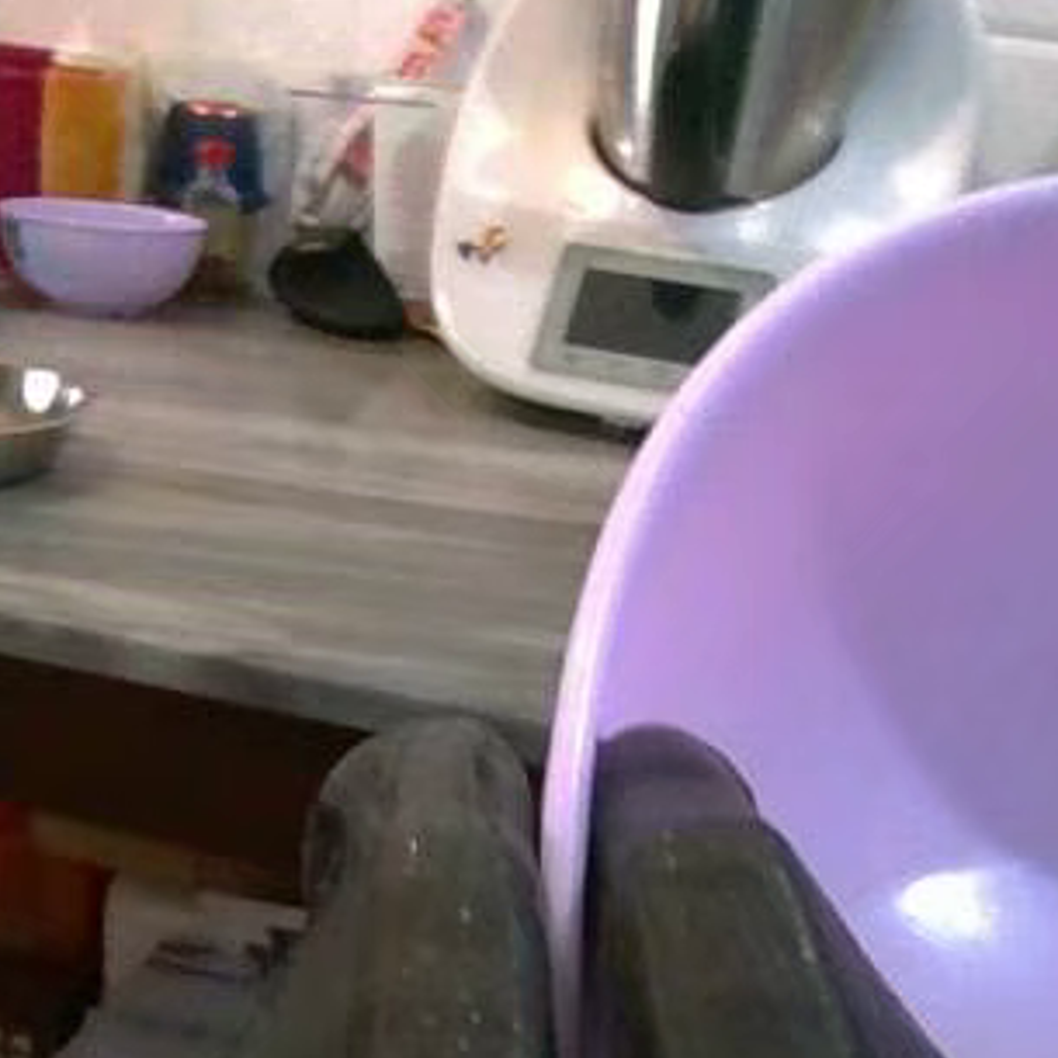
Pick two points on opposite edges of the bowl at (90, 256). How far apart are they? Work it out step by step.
True size: about 12.3 cm
Endpoints: (8, 256), (199, 256)
Size in pixels = 199 - 8 = 191 px
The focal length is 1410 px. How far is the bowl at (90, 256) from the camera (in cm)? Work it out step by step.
Depth = focal length * true size / size in pixels = 1410 * 12.3 / 191 = 90.8 cm
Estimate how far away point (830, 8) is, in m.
0.746
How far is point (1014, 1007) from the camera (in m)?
0.133
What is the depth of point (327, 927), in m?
0.071
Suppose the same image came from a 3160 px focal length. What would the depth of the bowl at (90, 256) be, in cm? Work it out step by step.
Depth = focal length * true size / size in pixels = 3160 * 12.3 / 191 = 203.5 cm
